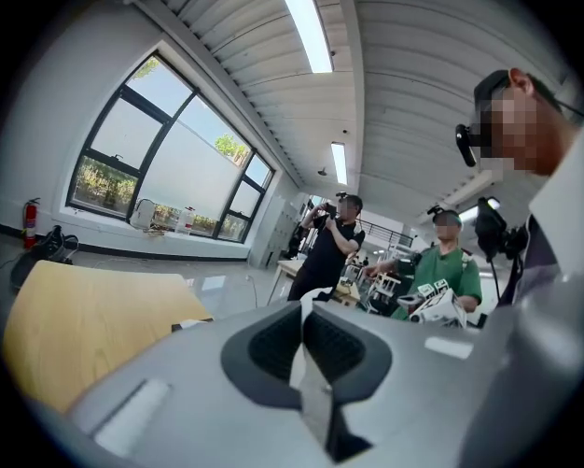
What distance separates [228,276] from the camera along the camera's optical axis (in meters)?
2.274

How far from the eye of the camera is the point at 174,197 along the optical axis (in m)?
1.837

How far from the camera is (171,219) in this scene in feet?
6.170

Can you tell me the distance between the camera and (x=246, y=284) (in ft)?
7.530

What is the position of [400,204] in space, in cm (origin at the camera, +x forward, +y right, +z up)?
(295.9, 273.5, 75.0)

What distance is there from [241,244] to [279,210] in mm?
1259

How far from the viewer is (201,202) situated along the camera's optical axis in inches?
90.20

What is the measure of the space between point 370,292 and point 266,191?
383.3 centimetres

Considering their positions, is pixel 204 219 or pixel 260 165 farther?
pixel 260 165

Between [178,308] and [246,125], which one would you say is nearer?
[178,308]

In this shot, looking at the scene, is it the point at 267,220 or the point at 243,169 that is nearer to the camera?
the point at 243,169

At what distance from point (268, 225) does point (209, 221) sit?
132.4 centimetres

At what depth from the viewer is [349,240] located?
1159 millimetres

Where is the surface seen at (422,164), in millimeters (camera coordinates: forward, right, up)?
(1539, 1992, 1063)

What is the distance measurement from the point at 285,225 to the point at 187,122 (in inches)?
118.02

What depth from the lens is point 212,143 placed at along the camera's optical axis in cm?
201.0

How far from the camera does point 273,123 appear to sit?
2.176 m

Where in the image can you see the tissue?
[305, 308]
